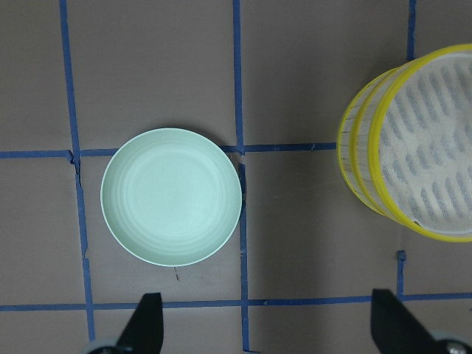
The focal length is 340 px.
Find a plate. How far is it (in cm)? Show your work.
Location: (171, 198)
Edges: (100, 197), (241, 197)
Size in pixels = 241 − 100 = 141 px
Actual size ≈ 19.9 cm
Depth = focal length × actual size ÷ size in pixels = 340 × 19.9 ÷ 141 = 48.0 cm
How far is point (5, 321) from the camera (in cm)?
53.3
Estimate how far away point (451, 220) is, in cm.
42.6
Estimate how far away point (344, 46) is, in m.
0.482
